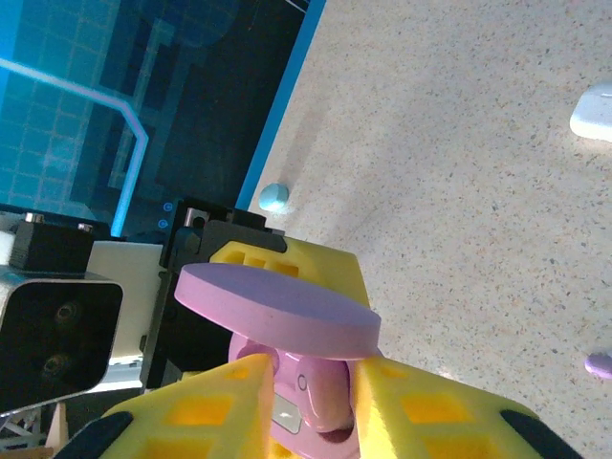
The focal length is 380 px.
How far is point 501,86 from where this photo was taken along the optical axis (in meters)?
0.38

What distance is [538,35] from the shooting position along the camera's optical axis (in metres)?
0.36

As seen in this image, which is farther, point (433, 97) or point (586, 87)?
point (433, 97)

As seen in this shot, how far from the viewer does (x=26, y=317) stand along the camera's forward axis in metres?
0.11

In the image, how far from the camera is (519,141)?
1.170ft

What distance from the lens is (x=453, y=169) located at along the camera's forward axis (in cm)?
40.7

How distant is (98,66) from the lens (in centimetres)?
59.5

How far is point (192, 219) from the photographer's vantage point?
0.17m

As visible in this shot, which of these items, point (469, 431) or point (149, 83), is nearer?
point (469, 431)

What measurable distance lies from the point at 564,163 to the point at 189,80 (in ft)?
1.97

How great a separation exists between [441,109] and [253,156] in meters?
0.45

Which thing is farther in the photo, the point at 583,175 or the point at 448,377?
the point at 448,377

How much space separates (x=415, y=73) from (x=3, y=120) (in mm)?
603

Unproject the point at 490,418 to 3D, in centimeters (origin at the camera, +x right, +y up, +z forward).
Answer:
(3.0, -3.0, 6.0)

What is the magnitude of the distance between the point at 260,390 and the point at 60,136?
68.7cm

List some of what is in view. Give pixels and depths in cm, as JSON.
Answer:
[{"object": "table", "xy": [459, 191], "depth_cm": 39.7}]

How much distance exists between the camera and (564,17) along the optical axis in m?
0.34

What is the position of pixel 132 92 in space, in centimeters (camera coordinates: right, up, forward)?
(-29.8, 24.0, 63.3)
